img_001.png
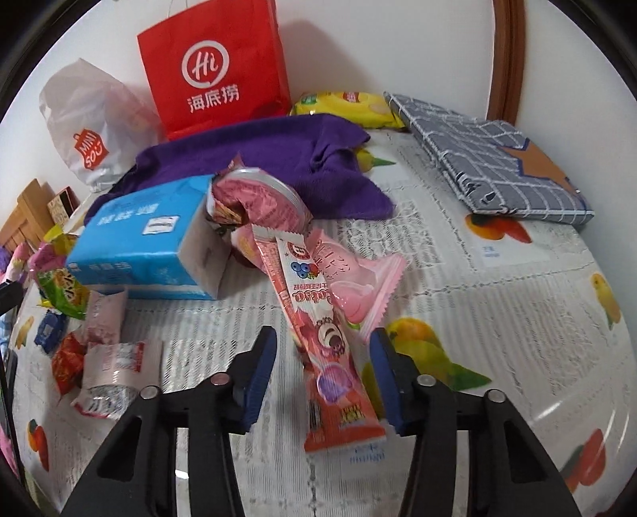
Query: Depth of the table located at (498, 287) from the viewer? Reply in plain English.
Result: In this image, the depth of the table located at (498, 287) is roughly 14.9 centimetres.
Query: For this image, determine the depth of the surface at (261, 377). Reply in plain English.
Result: The z-distance from the camera to the surface at (261, 377) is 8.6 centimetres.
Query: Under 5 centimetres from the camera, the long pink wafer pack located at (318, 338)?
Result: no
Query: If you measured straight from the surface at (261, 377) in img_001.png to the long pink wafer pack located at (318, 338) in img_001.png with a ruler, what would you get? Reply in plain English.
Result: A string stretched from the surface at (261, 377) in img_001.png to the long pink wafer pack located at (318, 338) in img_001.png would measure 3.3 centimetres.
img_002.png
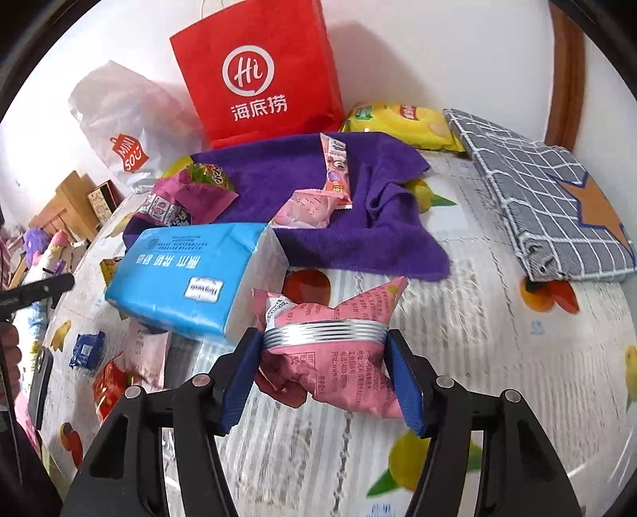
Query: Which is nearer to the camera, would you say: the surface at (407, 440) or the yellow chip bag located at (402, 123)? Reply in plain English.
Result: Comparing how far the surface at (407, 440) and the yellow chip bag located at (402, 123) are from the camera, the nearer is the surface at (407, 440).
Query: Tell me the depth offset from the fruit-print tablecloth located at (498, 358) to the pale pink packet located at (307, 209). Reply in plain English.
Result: Relative to the fruit-print tablecloth located at (498, 358), the pale pink packet located at (307, 209) is further back by 8.9 centimetres.
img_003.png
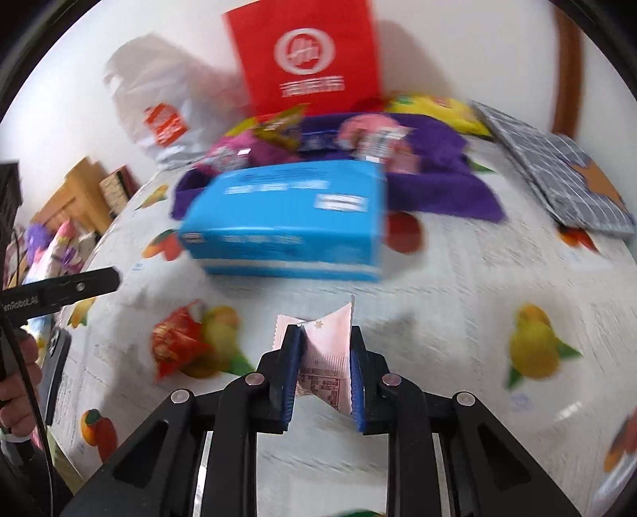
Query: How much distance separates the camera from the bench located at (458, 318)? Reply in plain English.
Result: In camera coordinates, the bench located at (458, 318) has a depth of 14.8 centimetres.
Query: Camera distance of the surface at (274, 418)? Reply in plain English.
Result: Seen from the camera, the surface at (274, 418) lies at a depth of 6.4 centimetres.
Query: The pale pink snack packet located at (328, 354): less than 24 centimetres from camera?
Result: yes
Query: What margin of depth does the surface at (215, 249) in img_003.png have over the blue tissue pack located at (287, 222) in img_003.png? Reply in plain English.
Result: The camera's distance to the surface at (215, 249) in img_003.png is greater than its distance to the blue tissue pack located at (287, 222) in img_003.png by 2.4 centimetres.
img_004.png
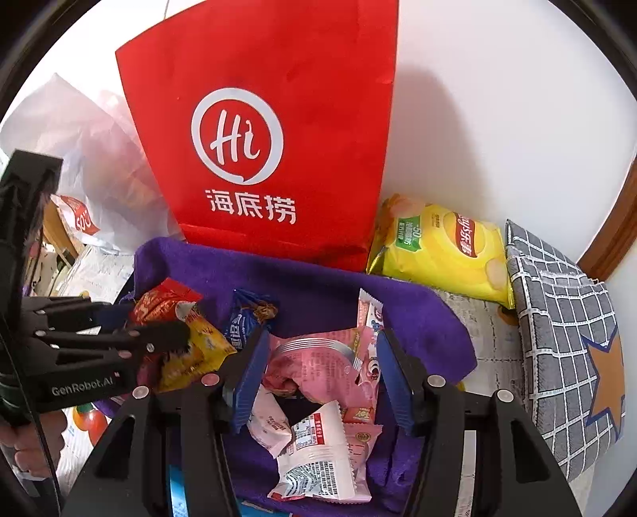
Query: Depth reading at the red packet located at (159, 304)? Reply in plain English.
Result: The distance between the camera and the red packet located at (159, 304) comes out to 14.3 centimetres.
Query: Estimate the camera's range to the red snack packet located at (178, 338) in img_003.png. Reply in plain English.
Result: The camera is separated from the red snack packet located at (178, 338) in img_003.png by 13.9 centimetres.
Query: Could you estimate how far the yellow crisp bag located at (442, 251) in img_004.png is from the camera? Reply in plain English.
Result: Seen from the camera, the yellow crisp bag located at (442, 251) in img_004.png lies at a depth of 23.3 centimetres.
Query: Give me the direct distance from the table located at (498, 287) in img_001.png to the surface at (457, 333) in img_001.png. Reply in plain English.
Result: Measured point to point, the table located at (498, 287) in img_001.png and the surface at (457, 333) in img_001.png are 5.6 centimetres apart.
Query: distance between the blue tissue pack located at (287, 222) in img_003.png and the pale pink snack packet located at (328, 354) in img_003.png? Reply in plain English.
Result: The Euclidean distance from the blue tissue pack located at (287, 222) in img_003.png to the pale pink snack packet located at (328, 354) in img_003.png measures 8.4 centimetres.
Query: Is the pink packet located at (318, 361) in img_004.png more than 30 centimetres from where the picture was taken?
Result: no
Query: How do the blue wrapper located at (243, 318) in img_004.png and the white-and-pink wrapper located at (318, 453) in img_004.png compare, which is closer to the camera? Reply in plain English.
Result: In the comparison between the blue wrapper located at (243, 318) in img_004.png and the white-and-pink wrapper located at (318, 453) in img_004.png, the closer to the camera is the white-and-pink wrapper.
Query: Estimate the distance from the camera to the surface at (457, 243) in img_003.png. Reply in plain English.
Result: Looking through the camera, the surface at (457, 243) in img_003.png is about 18.8 centimetres away.
